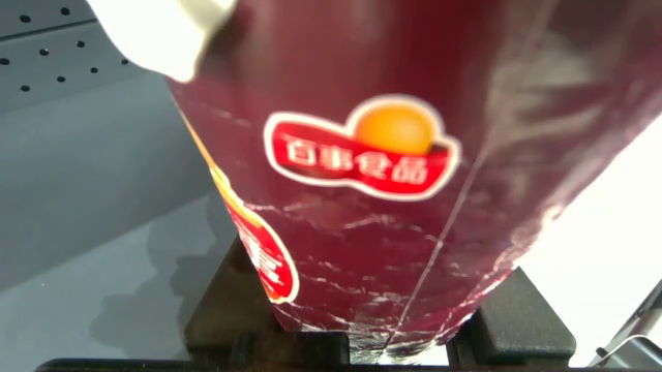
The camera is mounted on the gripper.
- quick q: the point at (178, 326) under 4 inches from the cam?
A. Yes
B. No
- B.
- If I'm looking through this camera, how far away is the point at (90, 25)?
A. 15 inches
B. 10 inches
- B.
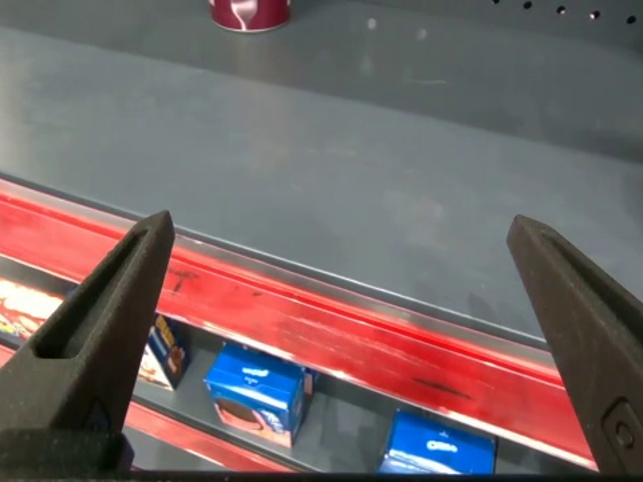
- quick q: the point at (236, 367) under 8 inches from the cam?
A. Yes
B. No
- B.
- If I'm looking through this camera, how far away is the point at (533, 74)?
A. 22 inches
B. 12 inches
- B.
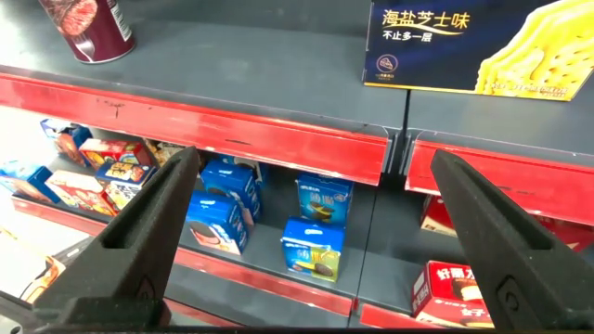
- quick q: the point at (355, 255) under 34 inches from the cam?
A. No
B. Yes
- B.
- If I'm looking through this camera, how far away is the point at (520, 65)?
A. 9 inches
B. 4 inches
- A.
